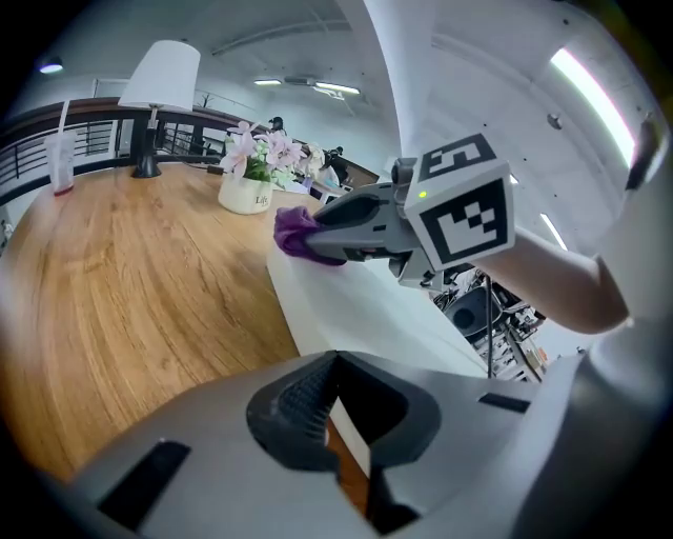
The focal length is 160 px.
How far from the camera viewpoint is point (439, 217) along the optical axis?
0.081 m

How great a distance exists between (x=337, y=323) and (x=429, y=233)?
10.3 cm

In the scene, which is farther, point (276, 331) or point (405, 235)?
point (276, 331)

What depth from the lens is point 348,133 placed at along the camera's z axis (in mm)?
3623

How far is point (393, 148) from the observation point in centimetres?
346.1

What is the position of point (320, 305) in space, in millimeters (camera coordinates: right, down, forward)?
(-16, 32, 146)

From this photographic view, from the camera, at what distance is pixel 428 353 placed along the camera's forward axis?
15.0 cm

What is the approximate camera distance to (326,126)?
3686 millimetres

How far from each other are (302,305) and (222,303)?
0.305ft

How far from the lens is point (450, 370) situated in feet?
0.473

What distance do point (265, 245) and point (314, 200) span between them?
52.1cm

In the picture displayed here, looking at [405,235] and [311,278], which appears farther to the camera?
[311,278]

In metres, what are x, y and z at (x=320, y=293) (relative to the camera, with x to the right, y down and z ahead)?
(-0.017, 0.022, 0.158)

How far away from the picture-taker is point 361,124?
11.305 feet

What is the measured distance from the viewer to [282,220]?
17.8cm

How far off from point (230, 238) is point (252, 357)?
0.201m
